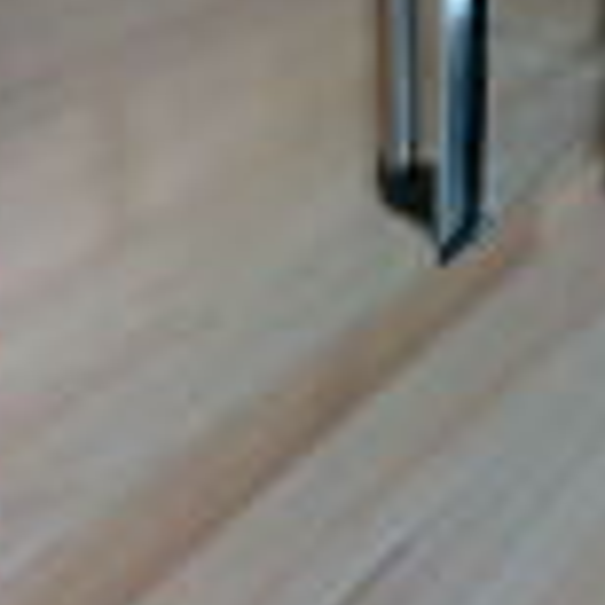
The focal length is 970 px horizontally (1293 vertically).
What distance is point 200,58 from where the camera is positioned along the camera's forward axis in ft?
1.029

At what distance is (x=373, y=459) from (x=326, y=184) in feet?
0.358

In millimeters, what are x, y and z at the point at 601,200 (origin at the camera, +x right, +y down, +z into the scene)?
(166, -43, 530)

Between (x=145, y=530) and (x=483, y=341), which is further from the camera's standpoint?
(x=483, y=341)

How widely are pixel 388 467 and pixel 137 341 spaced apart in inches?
6.19

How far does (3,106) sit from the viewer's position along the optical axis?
273 mm

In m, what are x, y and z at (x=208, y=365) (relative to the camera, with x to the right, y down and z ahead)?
(-0.033, 0.017, 0.347)

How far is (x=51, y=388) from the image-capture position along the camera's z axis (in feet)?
1.002

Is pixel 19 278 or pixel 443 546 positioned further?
pixel 443 546

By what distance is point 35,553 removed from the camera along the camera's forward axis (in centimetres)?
31.6

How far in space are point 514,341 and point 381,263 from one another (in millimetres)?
127

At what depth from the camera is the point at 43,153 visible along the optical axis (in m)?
0.285

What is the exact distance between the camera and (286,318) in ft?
1.215

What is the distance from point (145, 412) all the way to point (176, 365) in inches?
0.63

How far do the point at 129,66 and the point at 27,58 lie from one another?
3.2 cm

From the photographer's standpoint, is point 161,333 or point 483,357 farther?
point 483,357

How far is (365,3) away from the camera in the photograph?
35.9 centimetres

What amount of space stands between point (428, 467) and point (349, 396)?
0.250 ft

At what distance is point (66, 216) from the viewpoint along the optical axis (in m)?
0.295

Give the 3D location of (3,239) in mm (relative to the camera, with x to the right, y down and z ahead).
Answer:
(-84, -13, 283)

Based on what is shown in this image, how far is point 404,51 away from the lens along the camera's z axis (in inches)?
14.51
